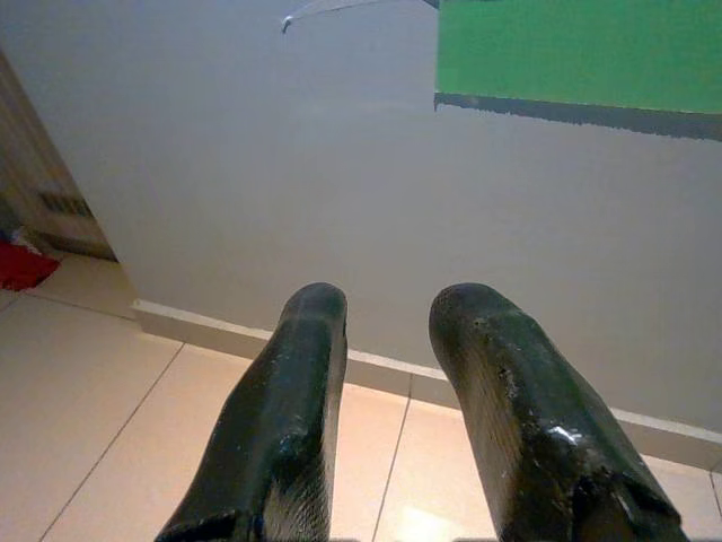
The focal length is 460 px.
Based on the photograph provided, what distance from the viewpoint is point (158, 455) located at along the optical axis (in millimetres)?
831

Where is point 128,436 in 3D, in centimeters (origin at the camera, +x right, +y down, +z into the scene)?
(-43.4, 31.8, 85.4)

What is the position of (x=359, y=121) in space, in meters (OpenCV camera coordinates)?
(-0.001, -0.168, 0.530)

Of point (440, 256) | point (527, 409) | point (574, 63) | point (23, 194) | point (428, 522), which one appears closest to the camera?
point (527, 409)

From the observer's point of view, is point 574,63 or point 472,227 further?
point 472,227

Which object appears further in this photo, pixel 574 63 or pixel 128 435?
pixel 128 435

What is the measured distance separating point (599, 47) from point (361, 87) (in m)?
0.231

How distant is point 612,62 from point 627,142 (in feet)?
0.281

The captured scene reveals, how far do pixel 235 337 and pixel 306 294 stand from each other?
0.867 metres

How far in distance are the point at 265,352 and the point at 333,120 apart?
1.652 ft

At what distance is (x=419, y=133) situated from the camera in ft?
1.694

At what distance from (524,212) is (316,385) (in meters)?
0.530

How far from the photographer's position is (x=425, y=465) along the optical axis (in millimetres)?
813

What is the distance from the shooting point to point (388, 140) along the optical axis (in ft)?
1.757

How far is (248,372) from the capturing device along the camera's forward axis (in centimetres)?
6.8

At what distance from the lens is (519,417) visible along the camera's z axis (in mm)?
62

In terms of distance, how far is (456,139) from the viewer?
1.665 feet

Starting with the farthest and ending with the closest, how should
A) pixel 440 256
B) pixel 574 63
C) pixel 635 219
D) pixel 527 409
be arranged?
pixel 440 256, pixel 635 219, pixel 574 63, pixel 527 409

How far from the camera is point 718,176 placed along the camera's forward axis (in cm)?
45.2

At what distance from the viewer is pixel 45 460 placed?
0.834 metres

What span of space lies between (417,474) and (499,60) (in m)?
0.674

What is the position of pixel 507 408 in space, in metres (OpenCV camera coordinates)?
(0.021, 0.020, 0.065)
